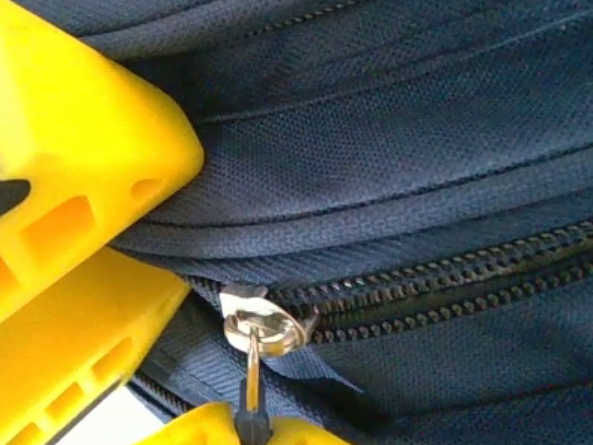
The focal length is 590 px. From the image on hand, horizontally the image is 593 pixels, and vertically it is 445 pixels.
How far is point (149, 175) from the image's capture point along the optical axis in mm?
81

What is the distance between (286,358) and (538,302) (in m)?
0.044

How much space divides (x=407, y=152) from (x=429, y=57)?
0.046ft

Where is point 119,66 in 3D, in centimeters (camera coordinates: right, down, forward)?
(-2.7, -2.4, 8.9)

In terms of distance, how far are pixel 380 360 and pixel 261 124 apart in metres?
0.047

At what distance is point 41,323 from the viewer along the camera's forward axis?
10.9 cm

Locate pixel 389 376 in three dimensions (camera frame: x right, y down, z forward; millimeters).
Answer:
(17, 28, 109)

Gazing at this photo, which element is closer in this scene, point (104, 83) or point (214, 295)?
point (104, 83)

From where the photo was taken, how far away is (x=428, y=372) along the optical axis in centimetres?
10.9

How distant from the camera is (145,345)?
0.120 meters

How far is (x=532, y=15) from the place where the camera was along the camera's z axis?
0.085 metres

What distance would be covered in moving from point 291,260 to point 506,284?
0.114 ft

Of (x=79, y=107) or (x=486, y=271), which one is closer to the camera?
(x=79, y=107)

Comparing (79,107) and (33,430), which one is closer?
(79,107)

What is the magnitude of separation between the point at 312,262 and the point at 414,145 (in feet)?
0.081

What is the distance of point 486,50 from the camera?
0.286 ft

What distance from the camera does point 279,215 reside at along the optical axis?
93 mm

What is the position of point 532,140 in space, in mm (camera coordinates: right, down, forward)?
(33, -12, 86)

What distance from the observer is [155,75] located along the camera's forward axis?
9.6 centimetres

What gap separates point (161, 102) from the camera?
0.090 m
